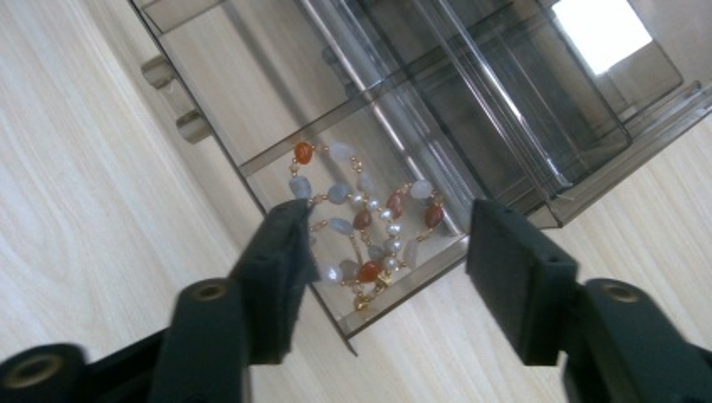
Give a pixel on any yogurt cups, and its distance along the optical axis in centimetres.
Not visible
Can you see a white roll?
No
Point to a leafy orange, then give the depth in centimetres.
Not visible
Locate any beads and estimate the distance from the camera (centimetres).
361,230, 15.1 cm
